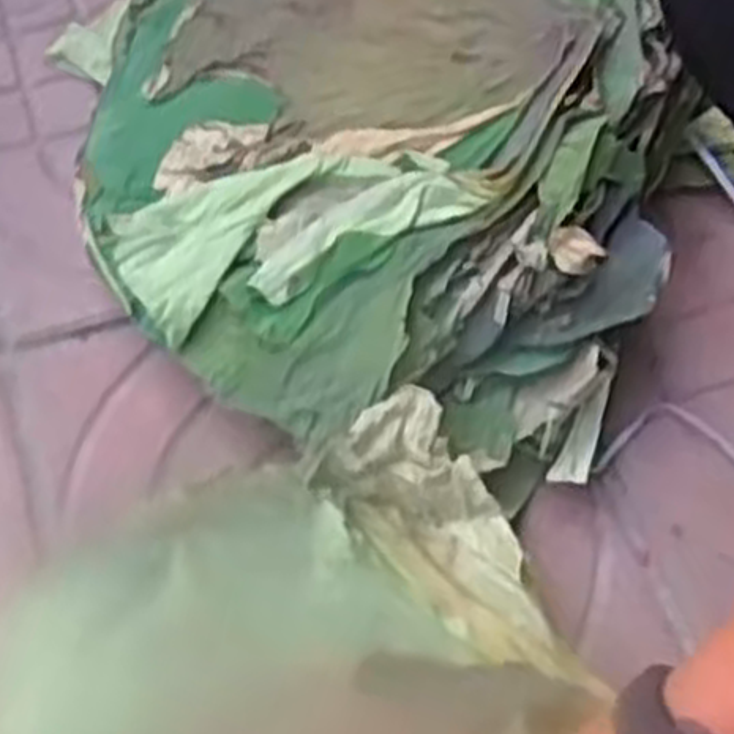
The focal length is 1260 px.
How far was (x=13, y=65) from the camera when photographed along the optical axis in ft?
2.760

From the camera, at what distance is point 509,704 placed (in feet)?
1.937

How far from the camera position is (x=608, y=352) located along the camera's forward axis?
0.682m

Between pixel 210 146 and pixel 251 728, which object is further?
pixel 210 146

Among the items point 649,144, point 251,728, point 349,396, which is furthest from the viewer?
point 649,144

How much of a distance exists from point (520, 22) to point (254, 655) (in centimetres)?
38.4

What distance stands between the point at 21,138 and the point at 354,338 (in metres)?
0.306

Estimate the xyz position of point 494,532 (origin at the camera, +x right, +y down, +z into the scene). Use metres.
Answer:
(0.065, 0.084, 0.649)

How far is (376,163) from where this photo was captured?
71.2 centimetres

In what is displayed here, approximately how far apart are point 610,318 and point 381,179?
0.483 feet

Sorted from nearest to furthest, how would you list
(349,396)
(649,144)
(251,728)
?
(251,728) < (349,396) < (649,144)

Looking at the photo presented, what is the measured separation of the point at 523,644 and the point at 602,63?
0.314 meters

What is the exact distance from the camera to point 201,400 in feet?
2.312

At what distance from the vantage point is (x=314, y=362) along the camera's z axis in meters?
0.665

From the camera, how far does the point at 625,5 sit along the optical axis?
2.251 ft

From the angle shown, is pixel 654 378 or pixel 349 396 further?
pixel 654 378

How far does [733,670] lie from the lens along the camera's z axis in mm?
411

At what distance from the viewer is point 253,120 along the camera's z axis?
0.745m

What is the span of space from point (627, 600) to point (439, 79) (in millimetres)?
311

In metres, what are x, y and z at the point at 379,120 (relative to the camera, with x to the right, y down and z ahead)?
(0.007, -0.145, 0.737)

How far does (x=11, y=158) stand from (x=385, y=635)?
413 mm

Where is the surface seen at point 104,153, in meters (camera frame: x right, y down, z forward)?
(-0.158, -0.129, 0.751)

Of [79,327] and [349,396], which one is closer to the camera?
[349,396]
